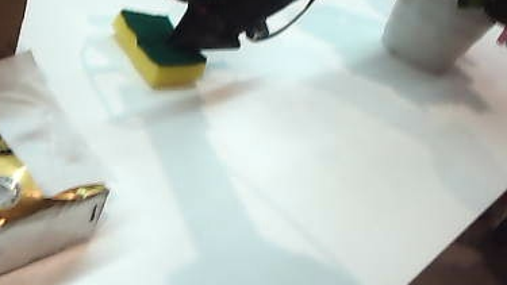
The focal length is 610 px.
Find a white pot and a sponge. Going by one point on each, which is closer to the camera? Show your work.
White pot: at (434, 18), depth ≈ 91.4 cm
Sponge: at (158, 52), depth ≈ 66.3 cm
Compare the depths: 66.3 < 91.4
Closer: sponge
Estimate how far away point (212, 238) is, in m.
0.516
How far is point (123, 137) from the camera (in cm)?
57.7
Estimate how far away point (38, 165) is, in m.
0.422
